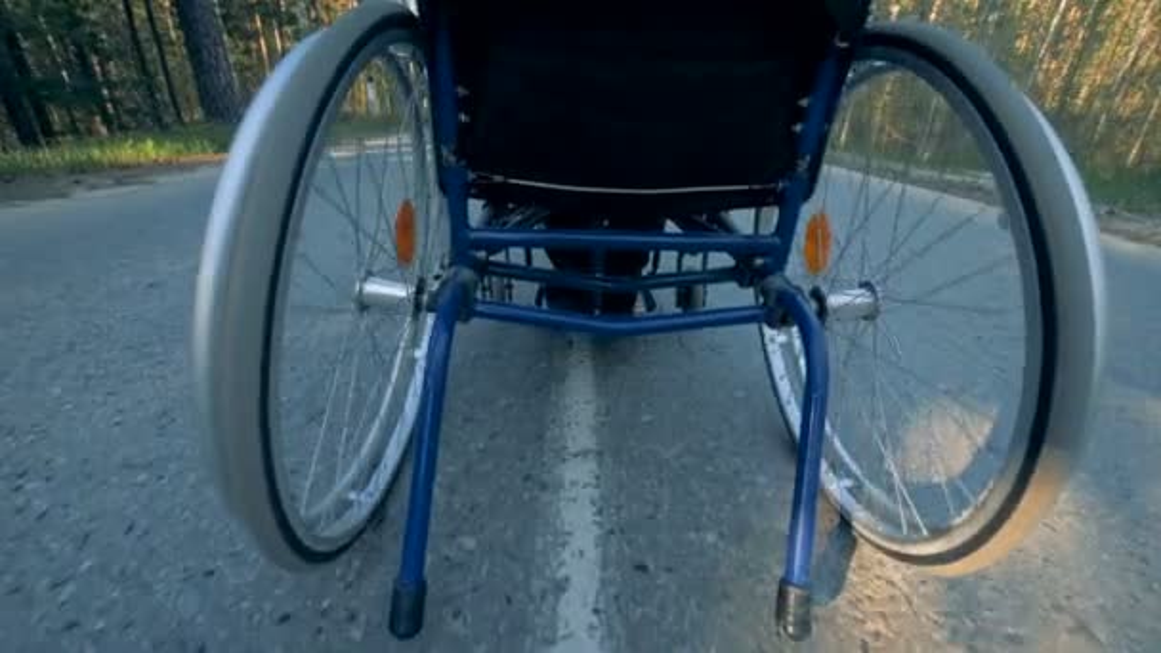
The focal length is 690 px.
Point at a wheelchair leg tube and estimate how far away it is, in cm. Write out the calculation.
Location: (424, 470)
Opposite edges: (401, 638), (451, 283)
Span in pixels = √((451 - 401)² + (638 - 283)²) = 359 px
Physical span ≈ 27.5 cm
Distance from the camera = focal length × physical span / span in pixels = 690 × 27.5 / 359 = 52.9 cm
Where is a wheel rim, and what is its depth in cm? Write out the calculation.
Location: (352, 298)
Opposite edges: (317, 550), (386, 35)
Span in pixels = √((386 - 317)² + (550 - 35)²) = 520 px
Physical span ≈ 55.5 cm
Distance from the camera = focal length × physical span / span in pixels = 690 × 55.5 / 520 = 73.6 cm
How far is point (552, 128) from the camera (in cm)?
58.1
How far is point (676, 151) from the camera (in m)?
0.595
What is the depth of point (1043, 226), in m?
0.465
